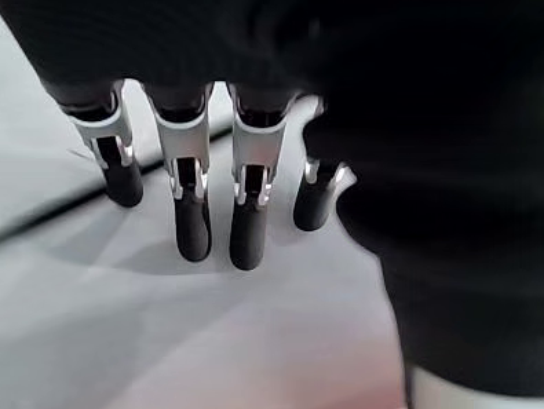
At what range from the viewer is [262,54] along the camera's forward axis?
0.071 metres

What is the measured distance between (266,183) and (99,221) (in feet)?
0.273

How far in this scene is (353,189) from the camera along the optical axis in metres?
0.075

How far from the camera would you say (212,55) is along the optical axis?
7.7 centimetres

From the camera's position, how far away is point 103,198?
0.197 m

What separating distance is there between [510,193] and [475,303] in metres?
0.016

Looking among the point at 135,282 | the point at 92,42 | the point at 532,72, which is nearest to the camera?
the point at 532,72

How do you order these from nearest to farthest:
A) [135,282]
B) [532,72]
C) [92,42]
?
[532,72] < [92,42] < [135,282]

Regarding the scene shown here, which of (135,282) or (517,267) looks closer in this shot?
(517,267)

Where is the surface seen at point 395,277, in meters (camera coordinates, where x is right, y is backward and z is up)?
(0.020, -0.072, -0.012)

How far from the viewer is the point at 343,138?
0.067 metres

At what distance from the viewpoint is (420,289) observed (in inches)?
2.63

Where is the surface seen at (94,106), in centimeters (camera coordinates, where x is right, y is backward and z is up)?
(-5.0, -12.3, 2.7)

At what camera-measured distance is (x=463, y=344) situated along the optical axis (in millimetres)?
64

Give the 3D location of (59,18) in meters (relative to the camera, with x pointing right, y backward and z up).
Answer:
(-0.035, -0.073, 0.030)

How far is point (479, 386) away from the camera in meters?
0.064

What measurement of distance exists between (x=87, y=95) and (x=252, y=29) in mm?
62

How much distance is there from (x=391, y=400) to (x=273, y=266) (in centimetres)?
7.7

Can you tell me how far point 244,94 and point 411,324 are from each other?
0.075 m

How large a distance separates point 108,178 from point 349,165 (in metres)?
0.128

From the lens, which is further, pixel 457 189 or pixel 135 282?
pixel 135 282

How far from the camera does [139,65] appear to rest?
0.268 feet

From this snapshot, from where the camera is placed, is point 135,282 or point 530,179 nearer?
point 530,179
